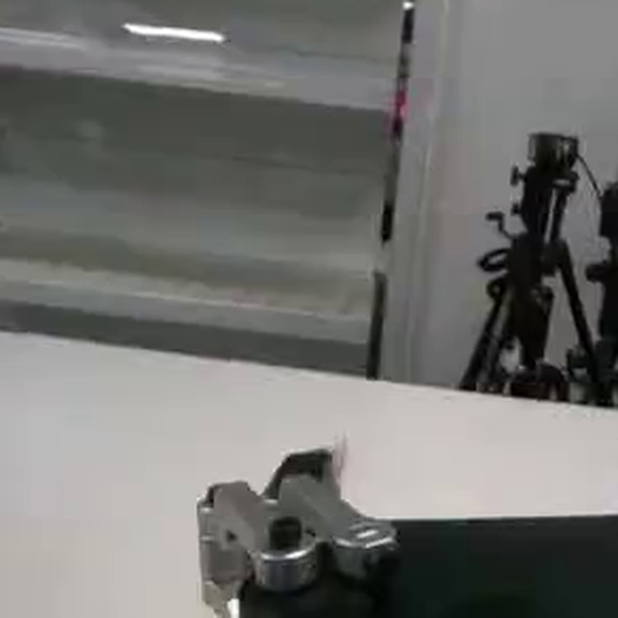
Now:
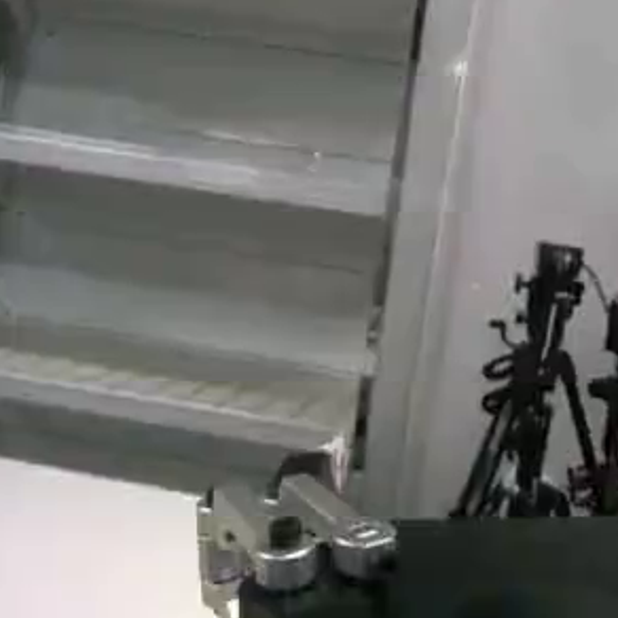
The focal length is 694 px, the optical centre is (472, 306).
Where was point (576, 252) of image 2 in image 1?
[572, 141]
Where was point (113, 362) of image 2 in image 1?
[119, 268]
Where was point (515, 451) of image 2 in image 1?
[516, 338]
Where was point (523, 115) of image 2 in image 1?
[508, 8]
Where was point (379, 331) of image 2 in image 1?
[390, 230]
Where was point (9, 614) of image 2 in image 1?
[124, 458]
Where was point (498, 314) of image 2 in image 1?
[495, 207]
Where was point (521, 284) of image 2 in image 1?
[518, 177]
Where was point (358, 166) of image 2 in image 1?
[348, 63]
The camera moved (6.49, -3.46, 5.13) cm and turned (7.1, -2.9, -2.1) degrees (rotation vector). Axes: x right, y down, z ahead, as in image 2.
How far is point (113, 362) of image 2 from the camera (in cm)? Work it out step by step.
Same point in image 1: (119, 268)
Lens distortion: small
With the camera's turn undone = (119, 268) rotated by (-7.1, 2.9, 2.1) degrees = (162, 342)
Parallax in x = 162 - 113 = 49 px
Pixels from centre = 162 - 472 = -310 px
Depth = (focal length * move right - pixels from centre * move ahead) / parallax = (694 * 6.49 - (-310) * 5.13) / 49 = (4504.06 - (-1590.3)) / 49 = 6094.36 / 49 = 124.4 cm
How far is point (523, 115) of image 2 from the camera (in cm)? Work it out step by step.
Same point in image 1: (508, 8)
Lens distortion: small
With the camera's turn undone = (508, 8) rotated by (-7.1, 2.9, 2.1) degrees = (550, 106)
Parallax in x = 550 - 523 = 27 px
Pixels from centre = 550 - 472 = 78 px
Depth = (focal length * move right - pixels from centre * move ahead) / parallax = (694 * 6.49 - 78 * 5.13) / 27 = (4504.06 - 400.14) / 27 = 4103.92 / 27 = 152.0 cm
